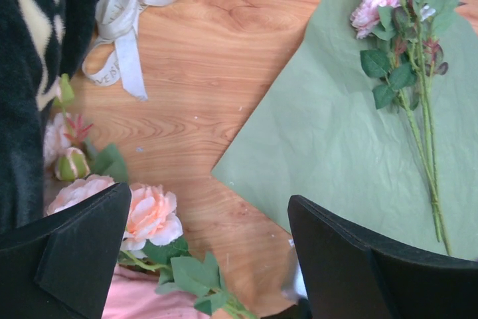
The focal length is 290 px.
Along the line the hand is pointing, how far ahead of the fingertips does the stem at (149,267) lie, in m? Around 0.023 m to go.
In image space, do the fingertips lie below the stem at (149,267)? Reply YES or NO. NO.
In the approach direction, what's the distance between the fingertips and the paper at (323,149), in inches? The paper at (323,149) is 8.1 in ahead.
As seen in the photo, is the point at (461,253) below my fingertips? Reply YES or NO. YES.
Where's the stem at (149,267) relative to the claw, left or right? That's left.
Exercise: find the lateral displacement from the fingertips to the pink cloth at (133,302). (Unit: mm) I'd say 74 mm to the left.
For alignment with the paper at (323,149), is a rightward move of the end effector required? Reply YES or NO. YES
